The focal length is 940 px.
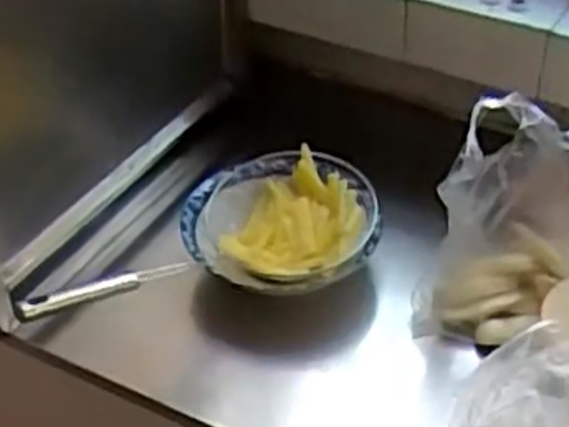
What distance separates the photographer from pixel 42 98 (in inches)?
48.33

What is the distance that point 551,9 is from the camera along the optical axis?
1.012 m

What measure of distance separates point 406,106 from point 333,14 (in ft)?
0.545

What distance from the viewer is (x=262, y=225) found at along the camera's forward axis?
999mm

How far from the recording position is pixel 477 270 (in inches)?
37.05

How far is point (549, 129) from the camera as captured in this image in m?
0.833

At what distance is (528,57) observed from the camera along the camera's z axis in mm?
1015

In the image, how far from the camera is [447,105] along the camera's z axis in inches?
45.77

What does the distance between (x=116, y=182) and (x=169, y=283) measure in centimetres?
19.0

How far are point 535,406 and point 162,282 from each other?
40.8cm

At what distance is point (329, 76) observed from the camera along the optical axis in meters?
1.236

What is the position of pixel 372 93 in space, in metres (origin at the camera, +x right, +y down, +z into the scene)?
(0.112, -0.148, 1.221)

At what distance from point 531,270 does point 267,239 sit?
0.879 feet

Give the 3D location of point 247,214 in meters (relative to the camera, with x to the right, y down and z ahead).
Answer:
(-0.040, 0.003, 1.017)

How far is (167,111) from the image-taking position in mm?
1227

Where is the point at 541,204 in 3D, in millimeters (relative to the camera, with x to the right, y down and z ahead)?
(243, -6, 896)

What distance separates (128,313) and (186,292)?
0.063 m
